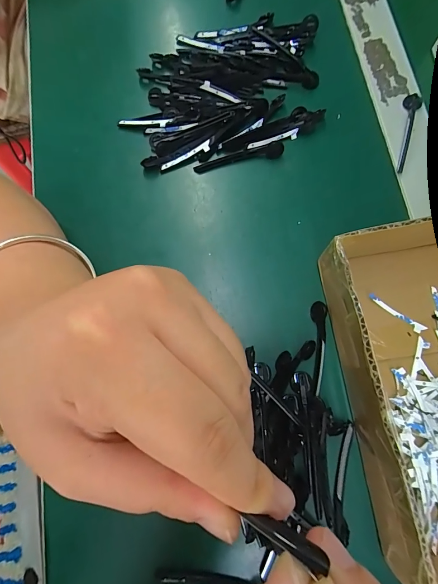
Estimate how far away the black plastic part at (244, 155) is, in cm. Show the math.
Endpoints: (194, 172), (284, 148)
Actual size ≈ 7.7 cm
Size in the image = sqrt((284 - 194)^2 + (172 - 148)^2) = 93 px
Focal length ≈ 310 px
Depth = focal length * actual size / size in the image = 310 * 7.7 / 93 = 25.7 cm
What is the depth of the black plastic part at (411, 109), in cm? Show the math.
Endpoints: (419, 95), (396, 172)
Actual size ≈ 6.6 cm
Size in the image = sqrt((419 - 396)^2 + (172 - 95)^2) = 80 px
Depth = focal length * actual size / size in the image = 310 * 6.6 / 80 = 25.6 cm
